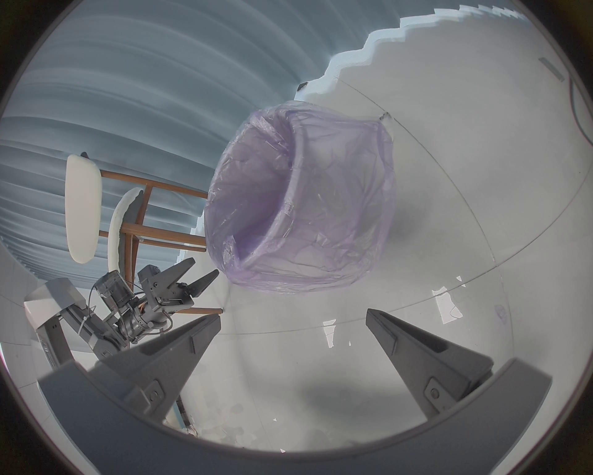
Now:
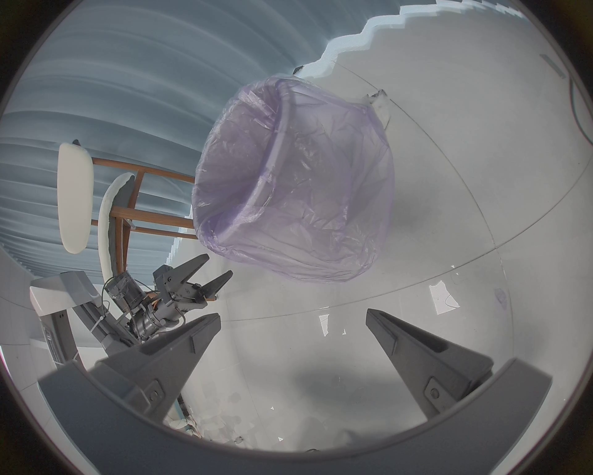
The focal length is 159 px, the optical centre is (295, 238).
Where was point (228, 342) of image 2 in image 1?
[233, 354]
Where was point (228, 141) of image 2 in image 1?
[239, 162]
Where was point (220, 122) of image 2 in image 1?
[233, 144]
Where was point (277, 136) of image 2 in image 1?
[293, 172]
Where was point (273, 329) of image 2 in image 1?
[280, 343]
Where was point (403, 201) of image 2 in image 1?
[406, 220]
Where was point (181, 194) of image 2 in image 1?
[188, 207]
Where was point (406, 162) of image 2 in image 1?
[410, 182]
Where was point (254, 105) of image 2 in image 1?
[265, 131]
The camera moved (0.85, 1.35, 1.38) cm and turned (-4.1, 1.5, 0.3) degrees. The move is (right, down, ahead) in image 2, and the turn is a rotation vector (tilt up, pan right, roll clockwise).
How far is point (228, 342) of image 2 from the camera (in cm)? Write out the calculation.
Match in image 1: (233, 354)
Lens distortion: too large to triangulate
Depth ≈ 57.2 cm
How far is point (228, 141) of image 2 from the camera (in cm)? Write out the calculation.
Match in image 1: (239, 162)
Lens distortion: too large to triangulate
Depth ≈ 24.3 cm
